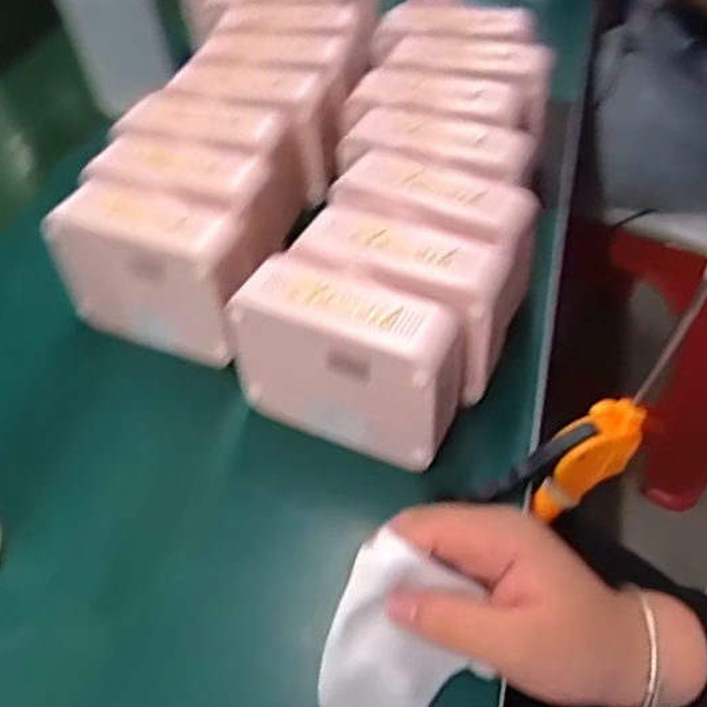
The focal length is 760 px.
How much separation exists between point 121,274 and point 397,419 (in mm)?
201

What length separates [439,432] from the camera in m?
0.420

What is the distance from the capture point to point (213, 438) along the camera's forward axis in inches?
18.20

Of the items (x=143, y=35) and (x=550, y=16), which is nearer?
(x=143, y=35)

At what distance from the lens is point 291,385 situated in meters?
0.443

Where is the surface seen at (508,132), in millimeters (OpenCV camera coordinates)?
(101, -144, 496)

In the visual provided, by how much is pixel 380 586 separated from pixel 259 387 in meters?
0.174

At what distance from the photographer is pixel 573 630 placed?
1.067 feet

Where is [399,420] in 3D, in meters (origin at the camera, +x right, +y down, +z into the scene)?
(0.025, 0.037, 0.419)

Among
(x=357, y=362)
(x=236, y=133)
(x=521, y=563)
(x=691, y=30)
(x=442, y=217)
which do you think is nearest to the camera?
(x=521, y=563)

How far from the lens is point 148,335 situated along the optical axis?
0.517 meters

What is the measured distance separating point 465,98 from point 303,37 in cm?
16.2

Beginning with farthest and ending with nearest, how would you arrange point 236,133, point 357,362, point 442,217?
point 236,133
point 442,217
point 357,362

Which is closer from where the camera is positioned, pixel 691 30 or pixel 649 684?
pixel 649 684

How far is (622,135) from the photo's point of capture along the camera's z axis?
2.919ft

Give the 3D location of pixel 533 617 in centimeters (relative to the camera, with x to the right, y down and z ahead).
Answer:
(7.7, 11.3, 32.4)

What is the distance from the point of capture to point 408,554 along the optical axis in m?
0.324

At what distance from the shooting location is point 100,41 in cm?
68.6

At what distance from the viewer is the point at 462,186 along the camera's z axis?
46.7cm

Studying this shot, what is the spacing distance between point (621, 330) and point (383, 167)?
1.051 meters

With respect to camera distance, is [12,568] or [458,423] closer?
[12,568]

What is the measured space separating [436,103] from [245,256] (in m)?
0.179

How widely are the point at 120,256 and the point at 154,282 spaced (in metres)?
0.025
